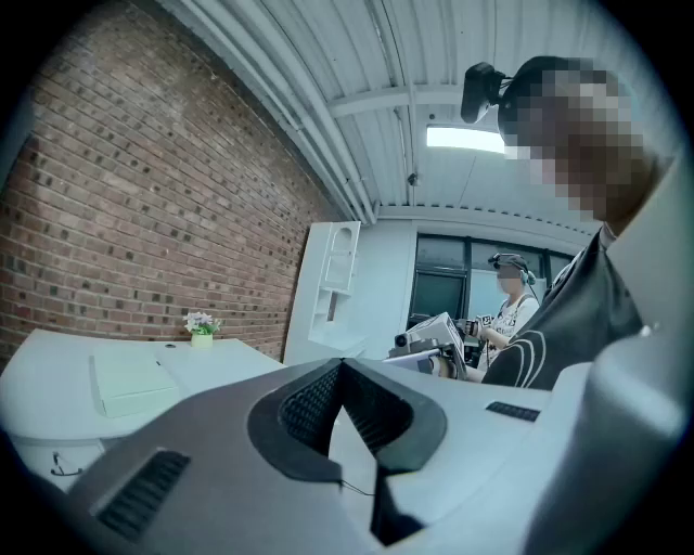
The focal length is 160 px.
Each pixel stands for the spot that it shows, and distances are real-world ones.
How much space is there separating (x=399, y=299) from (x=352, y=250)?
140.1 centimetres

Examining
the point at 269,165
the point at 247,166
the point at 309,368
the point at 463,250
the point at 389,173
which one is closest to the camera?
the point at 309,368

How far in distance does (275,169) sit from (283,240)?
2.093 feet

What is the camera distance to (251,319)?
1.192 metres

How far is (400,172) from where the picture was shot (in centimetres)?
197.5

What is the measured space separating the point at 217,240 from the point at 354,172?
1.520 metres

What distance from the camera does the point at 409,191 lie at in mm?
2299

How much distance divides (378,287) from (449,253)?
1.482 meters

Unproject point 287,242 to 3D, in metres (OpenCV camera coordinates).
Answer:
(-0.537, -0.332, 1.509)

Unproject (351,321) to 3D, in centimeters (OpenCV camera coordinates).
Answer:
(12.5, 70.1, 250.7)

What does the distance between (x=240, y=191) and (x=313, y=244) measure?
83.9 cm

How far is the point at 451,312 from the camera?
8.098 ft

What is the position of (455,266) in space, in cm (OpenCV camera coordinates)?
(198.7, -18.9, 257.4)

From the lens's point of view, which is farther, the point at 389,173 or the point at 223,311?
the point at 389,173

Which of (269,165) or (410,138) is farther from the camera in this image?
(410,138)

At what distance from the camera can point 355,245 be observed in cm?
146.3

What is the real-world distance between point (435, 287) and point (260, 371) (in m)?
2.769

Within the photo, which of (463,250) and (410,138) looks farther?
(463,250)

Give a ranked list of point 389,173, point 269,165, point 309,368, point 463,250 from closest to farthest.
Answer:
point 309,368 < point 269,165 < point 389,173 < point 463,250

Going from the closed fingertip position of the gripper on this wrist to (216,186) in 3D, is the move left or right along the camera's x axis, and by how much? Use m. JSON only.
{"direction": "left", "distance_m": 0.807}

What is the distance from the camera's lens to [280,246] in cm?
142.2

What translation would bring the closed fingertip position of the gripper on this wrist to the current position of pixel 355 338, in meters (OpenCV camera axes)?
(0.122, 0.665, 1.712)

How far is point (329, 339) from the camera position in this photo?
1.539m

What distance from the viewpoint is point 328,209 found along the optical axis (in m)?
2.140

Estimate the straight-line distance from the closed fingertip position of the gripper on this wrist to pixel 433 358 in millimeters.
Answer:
126

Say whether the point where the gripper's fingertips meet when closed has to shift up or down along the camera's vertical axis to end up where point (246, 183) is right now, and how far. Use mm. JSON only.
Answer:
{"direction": "up", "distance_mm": 732}

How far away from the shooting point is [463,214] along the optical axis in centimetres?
234.1
